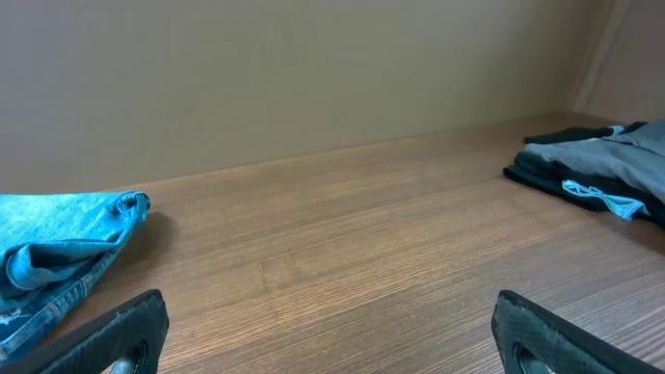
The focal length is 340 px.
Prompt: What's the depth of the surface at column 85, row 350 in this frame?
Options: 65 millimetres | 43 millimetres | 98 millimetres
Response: 65 millimetres

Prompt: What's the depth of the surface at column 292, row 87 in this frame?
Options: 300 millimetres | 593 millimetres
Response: 593 millimetres

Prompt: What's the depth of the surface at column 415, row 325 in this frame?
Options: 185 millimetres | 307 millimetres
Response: 307 millimetres

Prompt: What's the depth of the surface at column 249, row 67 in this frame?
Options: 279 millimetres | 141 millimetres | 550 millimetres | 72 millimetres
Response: 550 millimetres

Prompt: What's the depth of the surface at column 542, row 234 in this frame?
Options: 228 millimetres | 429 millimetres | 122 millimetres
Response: 429 millimetres

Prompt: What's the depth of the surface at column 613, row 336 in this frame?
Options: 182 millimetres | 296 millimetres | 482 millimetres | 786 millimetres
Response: 296 millimetres

